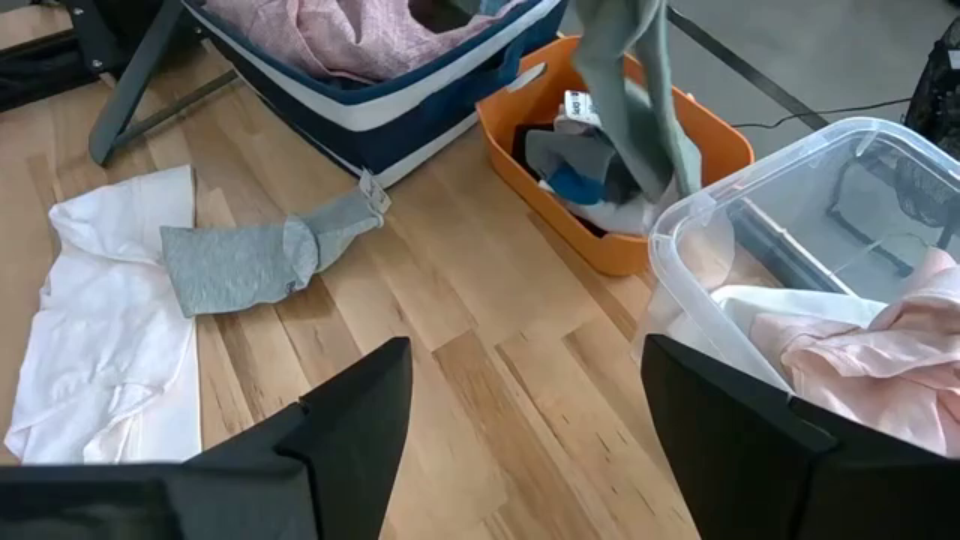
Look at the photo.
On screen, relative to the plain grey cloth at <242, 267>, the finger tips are lower.
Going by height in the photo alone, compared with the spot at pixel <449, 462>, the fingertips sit higher.
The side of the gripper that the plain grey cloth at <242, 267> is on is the left.
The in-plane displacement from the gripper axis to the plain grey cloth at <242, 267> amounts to 214 millimeters left and 80 millimeters down.
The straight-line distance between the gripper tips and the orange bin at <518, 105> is 376 millimeters.
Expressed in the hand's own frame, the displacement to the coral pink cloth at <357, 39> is 112 millimeters left, 93 millimeters up and 312 millimeters forward.
